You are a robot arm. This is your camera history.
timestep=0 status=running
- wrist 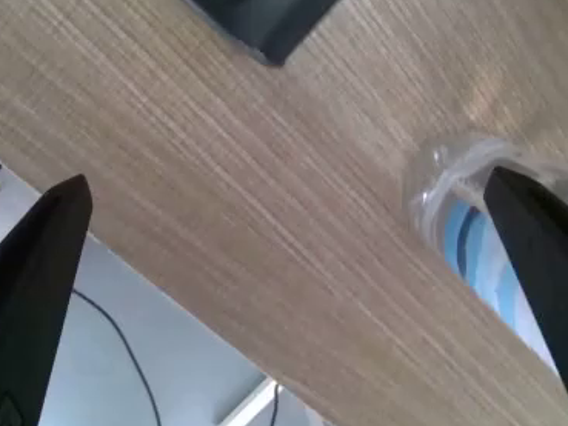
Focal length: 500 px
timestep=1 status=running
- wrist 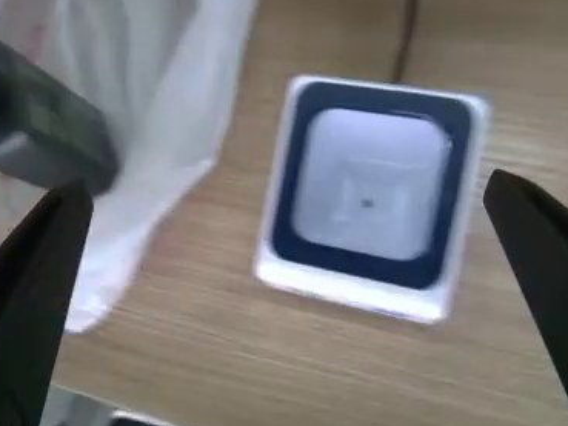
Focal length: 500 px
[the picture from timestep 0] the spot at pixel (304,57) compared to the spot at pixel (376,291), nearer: The spot at pixel (304,57).
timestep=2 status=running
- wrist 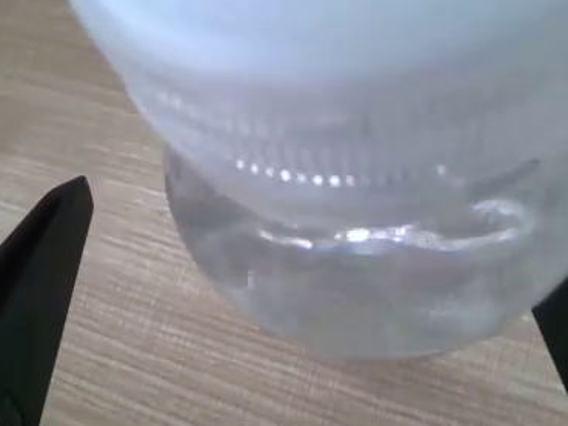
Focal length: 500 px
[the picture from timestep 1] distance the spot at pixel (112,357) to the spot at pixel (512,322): 0.228 metres.
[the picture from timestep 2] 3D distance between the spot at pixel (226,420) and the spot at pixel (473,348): 0.096 metres.
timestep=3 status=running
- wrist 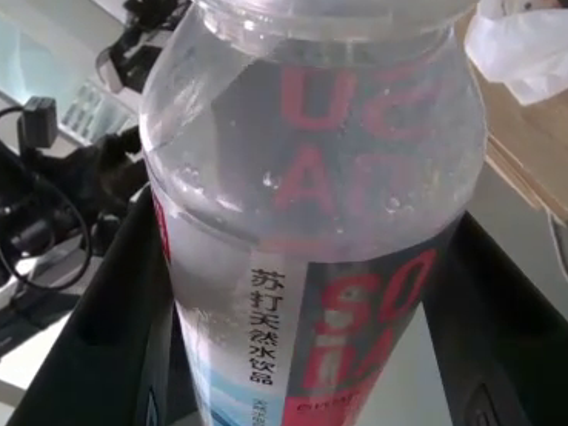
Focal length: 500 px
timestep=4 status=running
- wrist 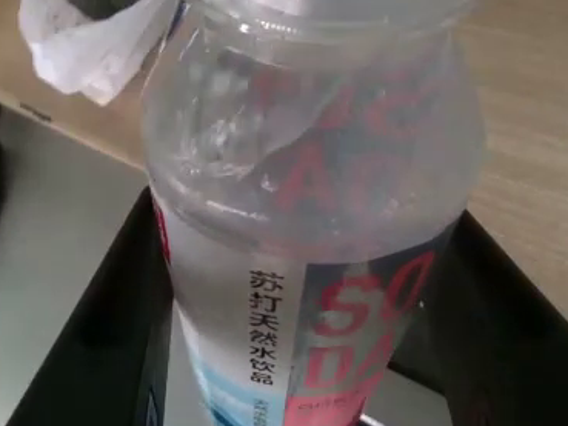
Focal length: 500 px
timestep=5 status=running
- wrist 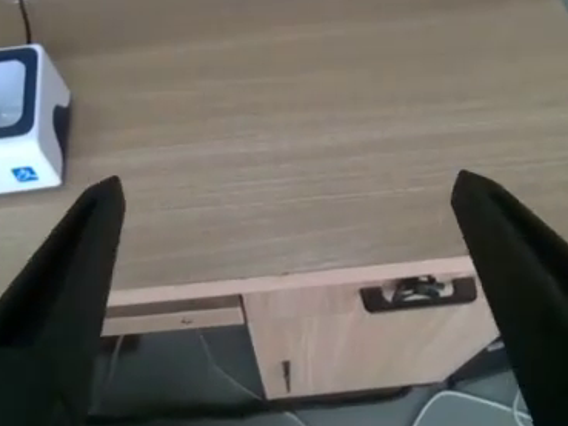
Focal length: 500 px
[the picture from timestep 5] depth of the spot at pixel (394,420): 0.983 metres.
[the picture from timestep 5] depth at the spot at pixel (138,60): 0.471 metres.
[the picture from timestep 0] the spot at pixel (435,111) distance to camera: 0.226 metres.
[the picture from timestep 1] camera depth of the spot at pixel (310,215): 0.253 metres.
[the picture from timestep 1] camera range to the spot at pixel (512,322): 0.273 metres.
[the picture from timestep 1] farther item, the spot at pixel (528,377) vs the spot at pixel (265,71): The spot at pixel (265,71).
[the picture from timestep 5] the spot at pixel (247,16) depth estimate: 0.504 metres.
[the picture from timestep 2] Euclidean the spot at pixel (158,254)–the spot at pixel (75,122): 0.091 metres.
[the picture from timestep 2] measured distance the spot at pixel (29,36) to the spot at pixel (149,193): 0.139 metres.
